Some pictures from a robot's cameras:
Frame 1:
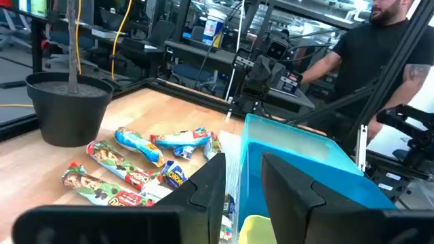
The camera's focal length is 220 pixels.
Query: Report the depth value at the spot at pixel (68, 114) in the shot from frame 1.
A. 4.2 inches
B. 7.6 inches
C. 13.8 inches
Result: C
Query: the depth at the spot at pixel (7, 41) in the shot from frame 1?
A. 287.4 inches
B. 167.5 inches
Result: B
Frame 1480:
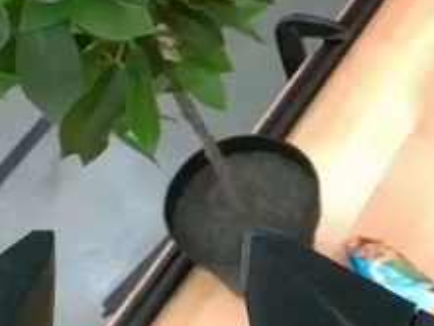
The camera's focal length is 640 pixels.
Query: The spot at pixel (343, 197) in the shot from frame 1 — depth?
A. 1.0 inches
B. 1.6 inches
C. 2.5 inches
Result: C
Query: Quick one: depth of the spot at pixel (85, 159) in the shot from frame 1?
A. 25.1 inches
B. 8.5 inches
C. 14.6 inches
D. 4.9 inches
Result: C
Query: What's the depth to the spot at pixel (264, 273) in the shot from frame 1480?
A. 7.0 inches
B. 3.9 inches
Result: B
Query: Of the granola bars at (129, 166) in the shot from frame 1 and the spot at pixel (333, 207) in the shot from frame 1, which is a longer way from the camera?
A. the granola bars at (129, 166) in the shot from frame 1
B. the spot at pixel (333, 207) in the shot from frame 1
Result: A
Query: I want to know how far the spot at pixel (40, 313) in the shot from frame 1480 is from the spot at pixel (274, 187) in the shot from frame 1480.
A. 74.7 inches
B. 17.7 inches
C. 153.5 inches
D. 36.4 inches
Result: B
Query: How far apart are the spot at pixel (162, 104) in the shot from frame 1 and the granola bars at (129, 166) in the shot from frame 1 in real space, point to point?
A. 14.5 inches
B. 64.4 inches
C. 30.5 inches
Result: A
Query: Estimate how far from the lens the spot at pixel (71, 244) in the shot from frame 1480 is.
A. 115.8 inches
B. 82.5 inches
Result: B
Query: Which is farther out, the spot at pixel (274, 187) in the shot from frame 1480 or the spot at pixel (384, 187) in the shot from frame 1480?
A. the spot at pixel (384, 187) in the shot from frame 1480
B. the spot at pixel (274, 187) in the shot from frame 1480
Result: A
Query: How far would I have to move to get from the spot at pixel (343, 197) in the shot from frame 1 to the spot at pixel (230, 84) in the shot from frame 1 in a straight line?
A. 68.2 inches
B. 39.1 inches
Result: B
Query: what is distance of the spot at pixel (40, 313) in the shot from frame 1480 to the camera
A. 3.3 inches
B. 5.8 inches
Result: A
